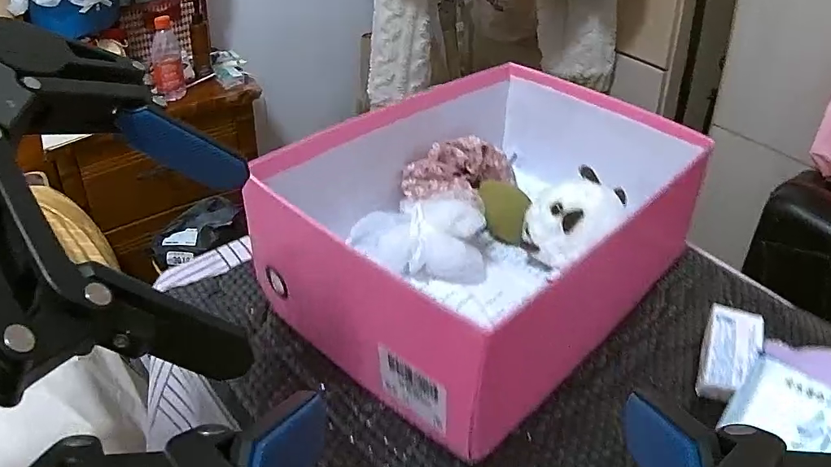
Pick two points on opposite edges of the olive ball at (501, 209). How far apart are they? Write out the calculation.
Physical span ≈ 4.6 cm
Opposite edges: (496, 239), (507, 182)
Apparent span = sqrt((507 - 496)^2 + (239 - 182)^2) = 58 px
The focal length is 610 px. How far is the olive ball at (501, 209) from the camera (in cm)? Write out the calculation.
Depth = focal length * physical span / apparent span = 610 * 4.6 / 58 = 48.4 cm
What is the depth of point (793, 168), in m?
1.044
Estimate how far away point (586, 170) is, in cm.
44.6
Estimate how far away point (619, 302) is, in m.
0.408
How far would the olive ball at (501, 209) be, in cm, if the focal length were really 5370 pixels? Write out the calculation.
Depth = focal length * physical span / apparent span = 5370 * 4.6 / 58 = 425.9 cm
